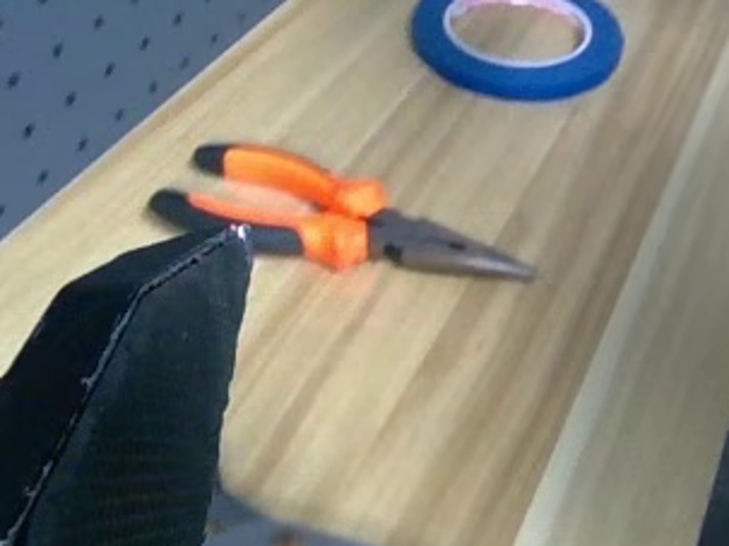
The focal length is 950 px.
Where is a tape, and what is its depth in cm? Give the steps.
Pixel: (487, 73)
Edge pixels: (412, 37), (621, 37)
Size in the image = 621 - 412 = 209 px
Physical size: about 11.2 cm
Depth = focal length * physical size / size in the image = 950 * 11.2 / 209 = 50.9 cm
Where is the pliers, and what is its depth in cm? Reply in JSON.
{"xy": [354, 227], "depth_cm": 38.6}
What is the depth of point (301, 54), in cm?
49.2
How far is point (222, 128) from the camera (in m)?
0.442
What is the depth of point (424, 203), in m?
0.415
